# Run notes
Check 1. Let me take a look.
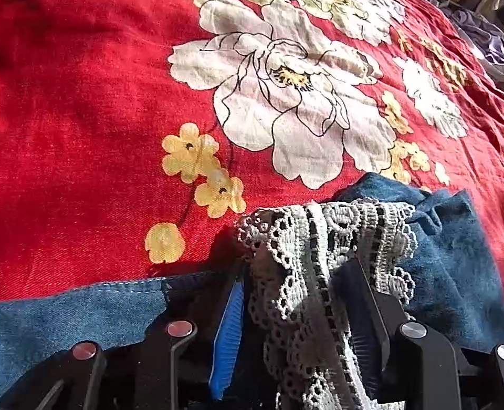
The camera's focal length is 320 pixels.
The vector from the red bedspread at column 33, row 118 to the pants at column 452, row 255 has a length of 22.0cm.
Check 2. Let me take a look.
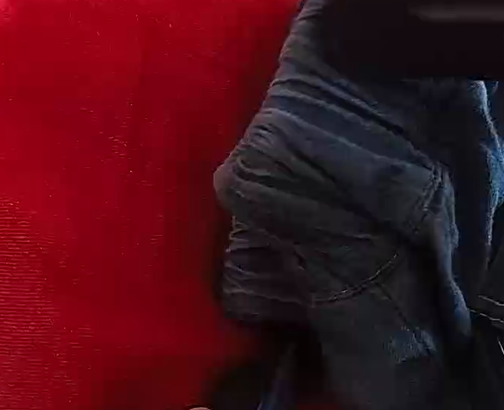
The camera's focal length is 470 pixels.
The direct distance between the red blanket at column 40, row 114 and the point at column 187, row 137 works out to 3.8cm.
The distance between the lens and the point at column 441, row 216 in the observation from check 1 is 15.1cm.
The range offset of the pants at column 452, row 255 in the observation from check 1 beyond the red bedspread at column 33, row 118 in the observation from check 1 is 2.4cm.
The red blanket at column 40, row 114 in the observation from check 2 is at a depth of 10.5cm.
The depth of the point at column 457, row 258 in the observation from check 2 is 9.0cm.
